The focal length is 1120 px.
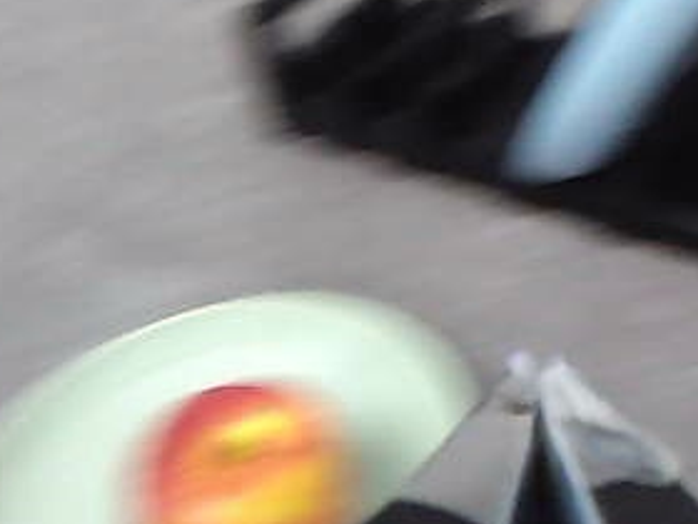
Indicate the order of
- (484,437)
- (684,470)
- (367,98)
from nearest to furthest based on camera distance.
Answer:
(484,437) < (684,470) < (367,98)

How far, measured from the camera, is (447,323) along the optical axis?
0.495m

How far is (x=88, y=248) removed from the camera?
585 millimetres

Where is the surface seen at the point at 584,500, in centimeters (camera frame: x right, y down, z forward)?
(2.0, 2.1, 9.7)

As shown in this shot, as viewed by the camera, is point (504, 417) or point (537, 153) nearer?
point (504, 417)

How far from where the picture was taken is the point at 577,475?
10.2 cm

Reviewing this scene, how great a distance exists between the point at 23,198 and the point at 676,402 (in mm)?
364

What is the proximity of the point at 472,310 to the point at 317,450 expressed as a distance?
0.133 m

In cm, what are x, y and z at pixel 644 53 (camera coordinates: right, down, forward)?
(10.7, -7.6, 39.6)

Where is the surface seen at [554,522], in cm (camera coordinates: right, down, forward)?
(2.0, 2.6, 11.1)

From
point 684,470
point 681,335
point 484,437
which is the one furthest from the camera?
point 681,335

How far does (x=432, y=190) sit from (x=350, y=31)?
0.345ft

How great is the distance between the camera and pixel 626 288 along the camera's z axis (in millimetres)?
483

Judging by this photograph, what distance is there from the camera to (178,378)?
0.506m

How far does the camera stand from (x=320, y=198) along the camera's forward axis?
573mm

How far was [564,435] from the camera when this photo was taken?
110 millimetres

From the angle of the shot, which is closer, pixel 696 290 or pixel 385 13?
pixel 696 290

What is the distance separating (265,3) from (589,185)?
18.9 cm

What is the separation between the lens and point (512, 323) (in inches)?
19.10

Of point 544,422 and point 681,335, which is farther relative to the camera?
point 681,335

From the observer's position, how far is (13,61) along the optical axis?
0.730 m

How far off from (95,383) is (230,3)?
30.4 cm

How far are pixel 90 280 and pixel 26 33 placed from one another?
0.829ft
